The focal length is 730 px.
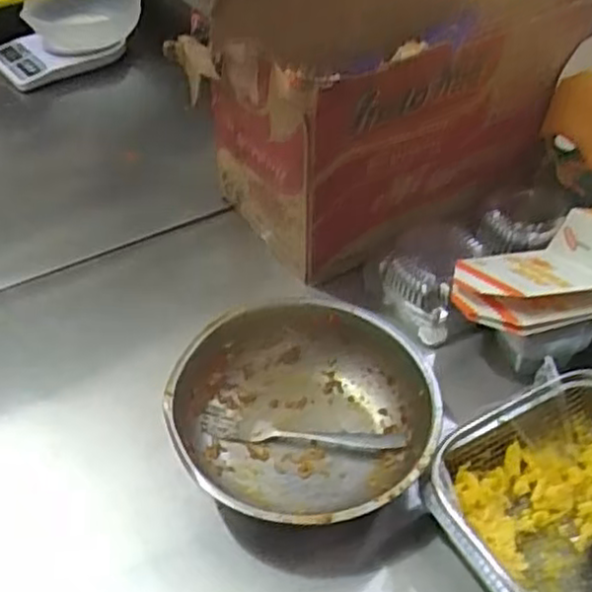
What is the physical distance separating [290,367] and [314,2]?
1.539ft

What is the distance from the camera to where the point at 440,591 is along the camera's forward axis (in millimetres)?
591

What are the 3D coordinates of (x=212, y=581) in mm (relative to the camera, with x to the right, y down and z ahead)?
(-66, 227, 573)

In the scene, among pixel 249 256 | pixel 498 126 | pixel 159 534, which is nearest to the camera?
pixel 159 534

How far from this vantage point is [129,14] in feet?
3.732

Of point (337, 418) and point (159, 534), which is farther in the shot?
point (337, 418)

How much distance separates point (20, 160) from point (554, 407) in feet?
2.762

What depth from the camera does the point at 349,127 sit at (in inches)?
27.06

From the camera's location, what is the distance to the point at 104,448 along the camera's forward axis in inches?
26.31

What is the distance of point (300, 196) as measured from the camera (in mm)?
727

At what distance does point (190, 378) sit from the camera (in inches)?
25.57

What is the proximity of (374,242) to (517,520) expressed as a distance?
0.338 m

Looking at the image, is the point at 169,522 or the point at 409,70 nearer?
the point at 169,522

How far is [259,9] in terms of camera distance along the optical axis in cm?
87.6

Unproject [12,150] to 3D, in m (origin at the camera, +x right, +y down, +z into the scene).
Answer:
(-0.427, -0.219, 1.102)

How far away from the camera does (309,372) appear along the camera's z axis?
0.693m

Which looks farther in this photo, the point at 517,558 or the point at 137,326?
the point at 137,326

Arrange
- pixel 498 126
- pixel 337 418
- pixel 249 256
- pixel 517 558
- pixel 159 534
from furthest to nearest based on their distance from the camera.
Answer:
pixel 249 256 → pixel 498 126 → pixel 337 418 → pixel 159 534 → pixel 517 558

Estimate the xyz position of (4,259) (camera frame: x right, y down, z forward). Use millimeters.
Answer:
(-448, -55, 1118)

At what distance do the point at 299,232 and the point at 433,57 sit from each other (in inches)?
8.29

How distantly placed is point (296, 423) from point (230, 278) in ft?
1.173

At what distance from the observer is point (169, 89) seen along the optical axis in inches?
43.38

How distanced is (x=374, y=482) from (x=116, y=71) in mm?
817
